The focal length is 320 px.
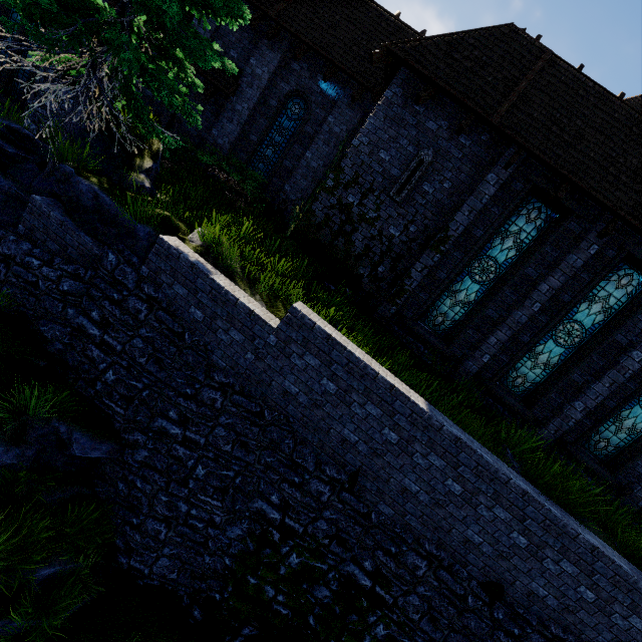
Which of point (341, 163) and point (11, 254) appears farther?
point (341, 163)

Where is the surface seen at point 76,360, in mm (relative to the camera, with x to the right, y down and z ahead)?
(-5217, 846, 6855)

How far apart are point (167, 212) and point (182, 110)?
290cm

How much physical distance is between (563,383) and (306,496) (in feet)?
26.1

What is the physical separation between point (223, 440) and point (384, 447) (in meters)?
3.31

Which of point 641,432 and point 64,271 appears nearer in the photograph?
point 64,271

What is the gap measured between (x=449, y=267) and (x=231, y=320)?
258 inches

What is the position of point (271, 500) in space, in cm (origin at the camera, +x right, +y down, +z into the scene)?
(-102, 368, 661)

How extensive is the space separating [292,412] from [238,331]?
1.97 meters

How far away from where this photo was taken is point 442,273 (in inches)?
375

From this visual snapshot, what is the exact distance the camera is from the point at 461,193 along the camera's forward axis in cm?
922

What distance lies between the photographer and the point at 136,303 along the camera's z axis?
6.65 metres

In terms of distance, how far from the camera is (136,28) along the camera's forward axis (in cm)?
687

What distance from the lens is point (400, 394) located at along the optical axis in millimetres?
5949

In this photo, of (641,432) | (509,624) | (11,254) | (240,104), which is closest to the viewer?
(509,624)

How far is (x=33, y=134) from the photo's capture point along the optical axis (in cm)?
845

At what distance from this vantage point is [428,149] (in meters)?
9.16

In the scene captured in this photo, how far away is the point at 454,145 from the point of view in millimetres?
9055

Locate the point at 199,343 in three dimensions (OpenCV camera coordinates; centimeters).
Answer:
(-252, 47, 664)

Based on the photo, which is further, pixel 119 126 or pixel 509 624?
pixel 119 126

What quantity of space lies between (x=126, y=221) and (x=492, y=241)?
31.0ft

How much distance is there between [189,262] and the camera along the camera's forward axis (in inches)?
252

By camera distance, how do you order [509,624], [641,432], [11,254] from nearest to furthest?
[509,624], [11,254], [641,432]
